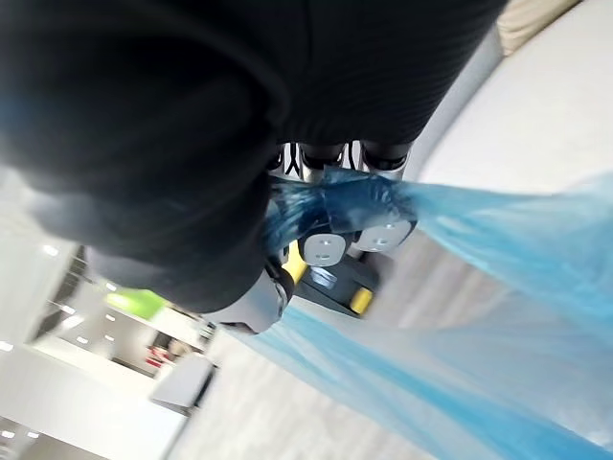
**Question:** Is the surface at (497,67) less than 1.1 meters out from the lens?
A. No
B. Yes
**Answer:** B

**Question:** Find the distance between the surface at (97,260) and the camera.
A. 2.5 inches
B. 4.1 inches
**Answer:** A

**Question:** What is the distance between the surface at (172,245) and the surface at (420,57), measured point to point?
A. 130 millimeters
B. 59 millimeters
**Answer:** B

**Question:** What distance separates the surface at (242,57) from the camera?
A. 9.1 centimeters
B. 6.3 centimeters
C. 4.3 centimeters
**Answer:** C

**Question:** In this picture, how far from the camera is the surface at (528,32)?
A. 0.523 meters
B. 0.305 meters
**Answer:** A

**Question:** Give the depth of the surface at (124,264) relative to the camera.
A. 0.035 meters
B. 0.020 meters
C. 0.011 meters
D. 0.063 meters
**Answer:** D

